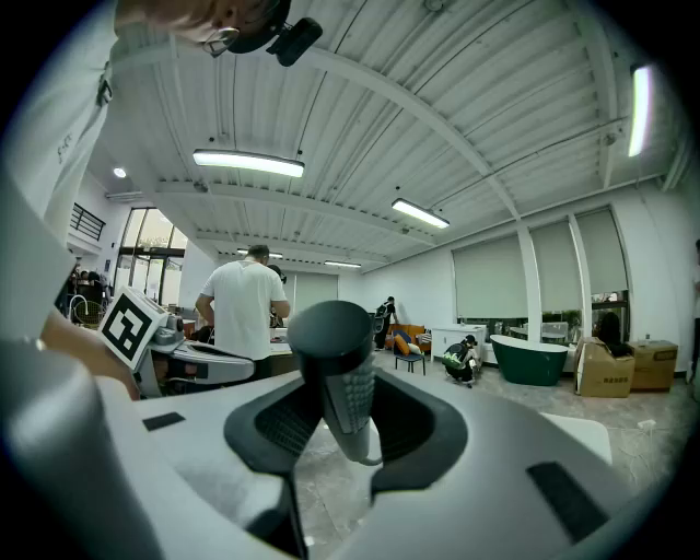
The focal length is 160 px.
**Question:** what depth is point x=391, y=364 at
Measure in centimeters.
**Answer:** ~318.1 cm

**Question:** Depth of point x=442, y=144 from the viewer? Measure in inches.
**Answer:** ~51.4 in

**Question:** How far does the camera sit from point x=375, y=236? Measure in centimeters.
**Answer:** ~376.8 cm

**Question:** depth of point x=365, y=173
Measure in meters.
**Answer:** ~1.852 m

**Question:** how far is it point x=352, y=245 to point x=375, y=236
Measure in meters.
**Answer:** ~0.780 m

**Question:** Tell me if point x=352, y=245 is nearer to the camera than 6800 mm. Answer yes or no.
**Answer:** yes

